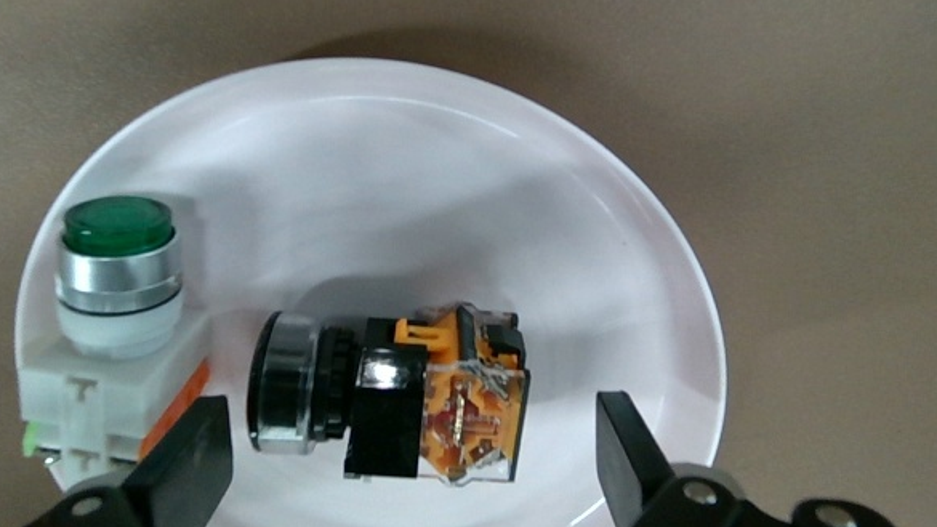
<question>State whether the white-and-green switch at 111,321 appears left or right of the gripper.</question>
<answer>Left.</answer>
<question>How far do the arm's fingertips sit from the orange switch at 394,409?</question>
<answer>~12 mm.</answer>
